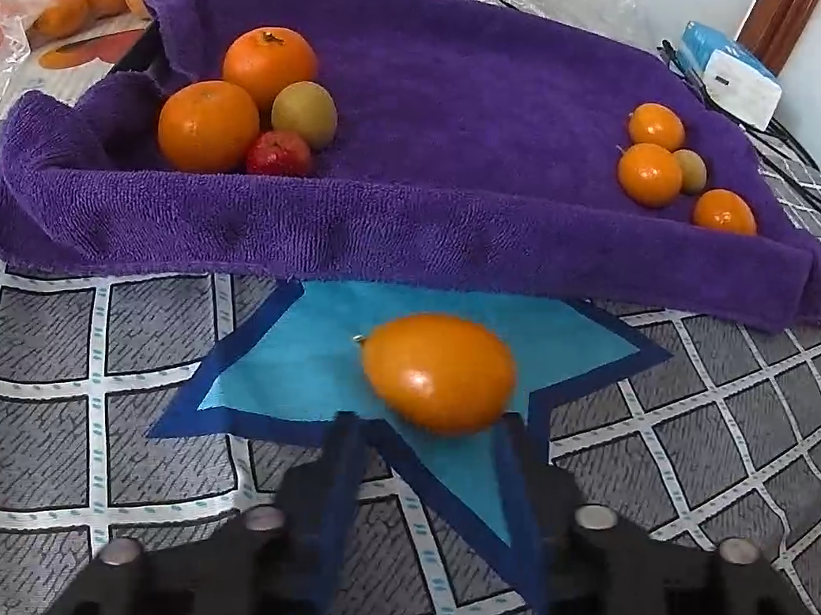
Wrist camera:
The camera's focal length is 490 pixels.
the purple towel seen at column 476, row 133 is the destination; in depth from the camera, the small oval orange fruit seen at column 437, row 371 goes farther
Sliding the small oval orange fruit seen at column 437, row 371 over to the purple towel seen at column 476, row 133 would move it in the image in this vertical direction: up.
